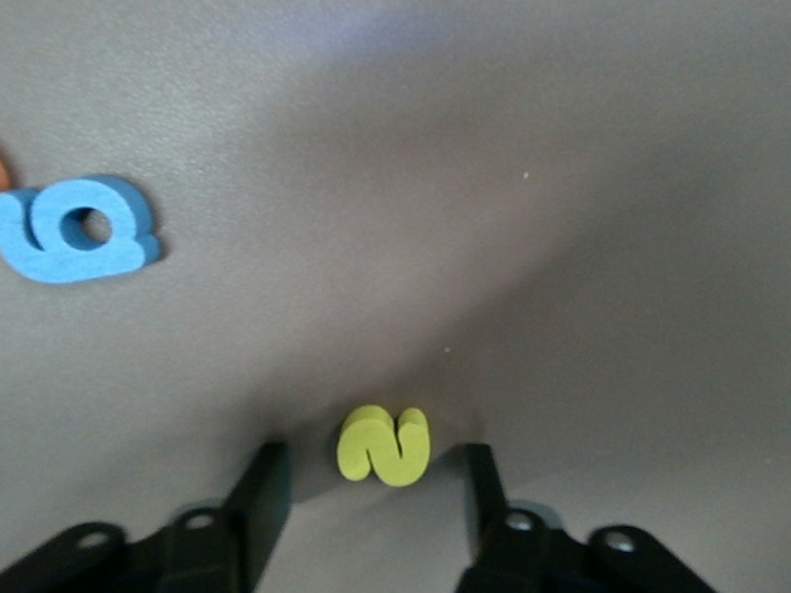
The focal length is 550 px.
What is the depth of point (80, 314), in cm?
14.2
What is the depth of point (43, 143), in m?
0.132
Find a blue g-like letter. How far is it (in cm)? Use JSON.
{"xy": [73, 227], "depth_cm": 13.2}
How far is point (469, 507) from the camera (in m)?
0.143
